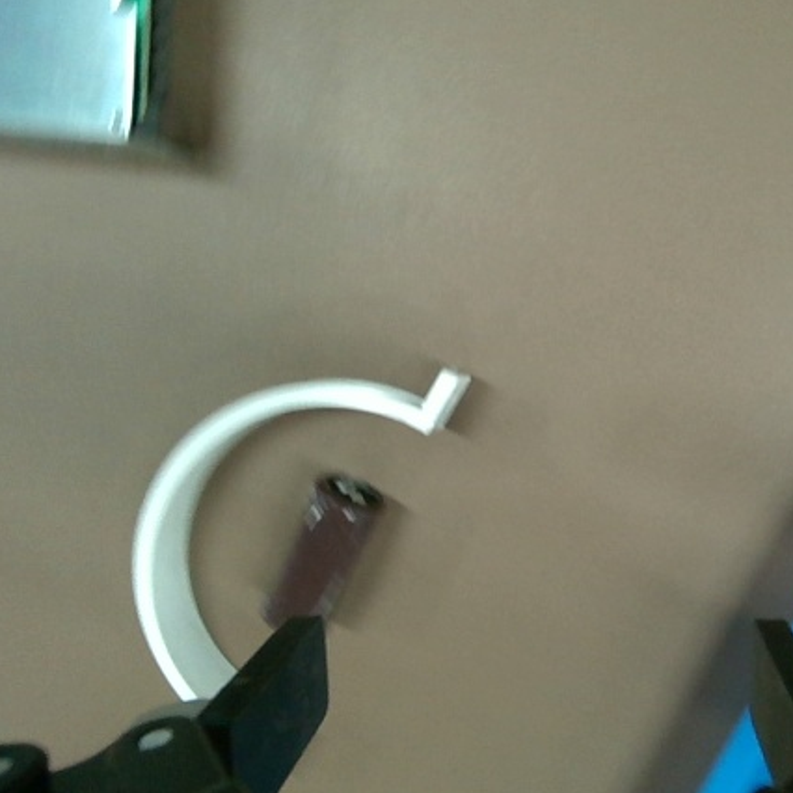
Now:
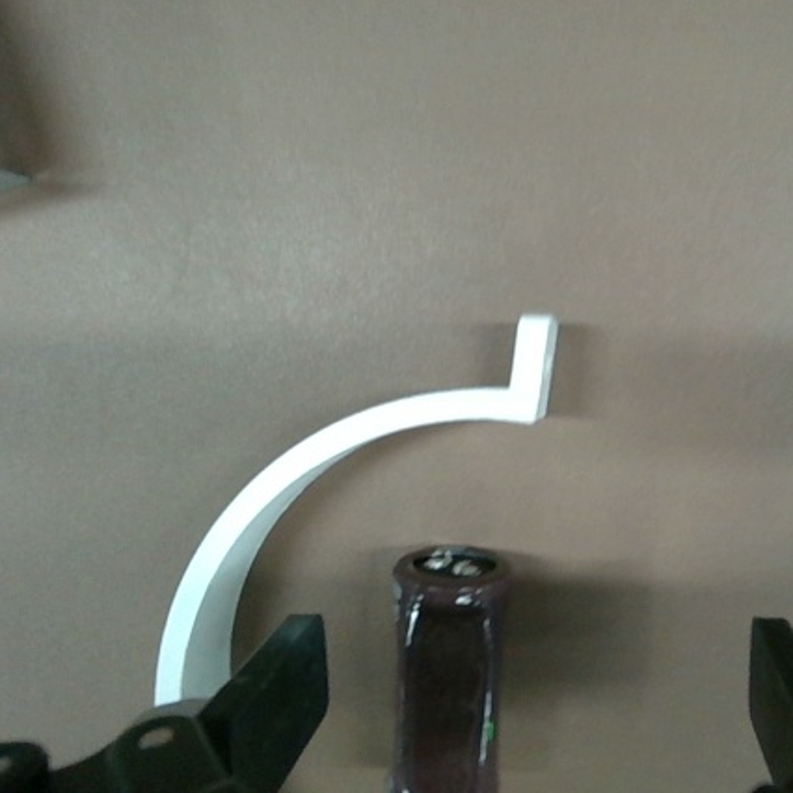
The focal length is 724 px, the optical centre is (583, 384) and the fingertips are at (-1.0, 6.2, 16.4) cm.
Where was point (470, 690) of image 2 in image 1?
[333, 567]
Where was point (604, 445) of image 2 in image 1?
[471, 459]
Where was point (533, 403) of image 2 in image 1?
[432, 422]
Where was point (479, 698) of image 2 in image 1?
[337, 574]
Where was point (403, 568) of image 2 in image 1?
[321, 483]
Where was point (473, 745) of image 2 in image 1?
[325, 595]
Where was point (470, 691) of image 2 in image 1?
[333, 567]
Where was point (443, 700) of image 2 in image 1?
[317, 566]
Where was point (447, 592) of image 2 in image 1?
[342, 510]
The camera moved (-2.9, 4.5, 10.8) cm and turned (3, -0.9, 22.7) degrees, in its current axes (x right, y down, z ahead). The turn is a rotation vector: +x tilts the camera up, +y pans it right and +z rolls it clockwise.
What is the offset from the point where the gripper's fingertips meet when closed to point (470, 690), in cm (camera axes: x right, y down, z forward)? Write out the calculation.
Match in image 1: (333, 567)
Lens distortion: small
With the camera's turn undone = (333, 567) rotated by (-3, 0.9, -22.7) degrees = (439, 688)
Parallax in x = 439 - 470 = -31 px
Pixels from centre = 439 - 583 = -144 px
Depth = (focal length · move right - pixels from centre · move ahead) / parallax = (724 · (-2.9) - (-144) · 10.8) / (-31) = (-2099.6 - (-1555.2)) / (-31) = -544.4 / (-31) = 17.6 cm
Right of the camera = (x - centre x) · depth / focal length = (470 - 583) · 17.6 / 724 = -2.7 cm
Down from the camera = (y - centre y) · depth / focal length = (690 - 384) · 17.6 / 724 = 7.4 cm
Offset = (right, down, depth) - fingertips = (-2.7, 7.4, 17.6) - (-1.0, 6.2, 16.4) = (-1.7, 1.2, 1.2) cm
Between the fingers? maybe
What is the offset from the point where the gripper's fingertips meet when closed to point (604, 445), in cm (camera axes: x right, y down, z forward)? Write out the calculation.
Match in image 1: (471, 459)
Lens distortion: small
With the camera's turn undone = (471, 459) rotated by (-3, 0.9, -22.7) degrees = (527, 532)
Parallax in y = 532 - 445 = 87 px
Pixels from centre = 532 - 384 = 148 px
Depth = (focal length · move down - pixels from centre · move ahead) / parallax = (724 · 4.5 - 148 · 10.8) / 87 = (3258 - 1598.4) / 87 = 1659.6 / 87 = 19.1 cm
Right of the camera = (x - centre x) · depth / focal length = (604 - 583) · 19.1 / 724 = 0.6 cm
Down from the camera = (y - centre y) · depth / focal length = (445 - 384) · 19.1 / 724 = 1.6 cm
Offset = (right, down, depth) - fingertips = (0.6, 1.6, 19.1) - (-1.0, 6.2, 16.4) = (1.6, -4.6, 2.7) cm
Between the fingers? no
